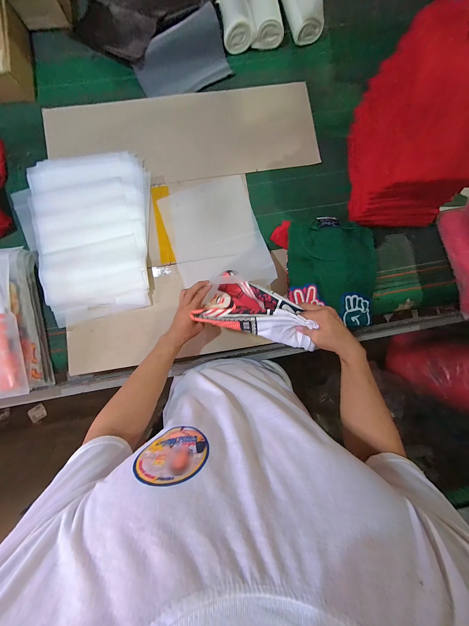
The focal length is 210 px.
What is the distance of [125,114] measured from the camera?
0.617 m

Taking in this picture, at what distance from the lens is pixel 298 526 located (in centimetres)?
17.2

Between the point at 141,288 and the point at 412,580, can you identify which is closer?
the point at 412,580

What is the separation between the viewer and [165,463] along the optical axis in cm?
21.5

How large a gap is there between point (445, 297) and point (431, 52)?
54.0 centimetres

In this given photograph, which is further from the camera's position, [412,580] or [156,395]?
[156,395]

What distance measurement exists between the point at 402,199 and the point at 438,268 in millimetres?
250

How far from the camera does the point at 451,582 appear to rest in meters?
0.152

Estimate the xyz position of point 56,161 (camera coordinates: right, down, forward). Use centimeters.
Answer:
(-49.0, -41.8, 57.9)

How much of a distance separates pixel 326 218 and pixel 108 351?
0.679 meters

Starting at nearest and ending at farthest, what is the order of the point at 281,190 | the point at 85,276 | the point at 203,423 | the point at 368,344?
1. the point at 203,423
2. the point at 85,276
3. the point at 281,190
4. the point at 368,344

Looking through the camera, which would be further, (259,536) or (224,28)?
(224,28)

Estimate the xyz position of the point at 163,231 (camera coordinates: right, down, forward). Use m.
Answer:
(-0.199, -0.227, 0.585)

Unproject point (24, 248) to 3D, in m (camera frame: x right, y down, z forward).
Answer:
(-0.552, -0.168, 0.551)

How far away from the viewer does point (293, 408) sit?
1.105ft

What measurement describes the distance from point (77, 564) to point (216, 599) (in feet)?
0.336

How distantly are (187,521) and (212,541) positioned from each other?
0.024 metres

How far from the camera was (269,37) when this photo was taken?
610 millimetres

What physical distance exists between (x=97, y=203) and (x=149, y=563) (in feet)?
2.285

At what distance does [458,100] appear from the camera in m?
0.397

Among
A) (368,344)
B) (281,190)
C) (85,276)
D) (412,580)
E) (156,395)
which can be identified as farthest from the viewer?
(368,344)

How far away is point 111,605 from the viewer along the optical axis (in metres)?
0.130

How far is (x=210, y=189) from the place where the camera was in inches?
23.73
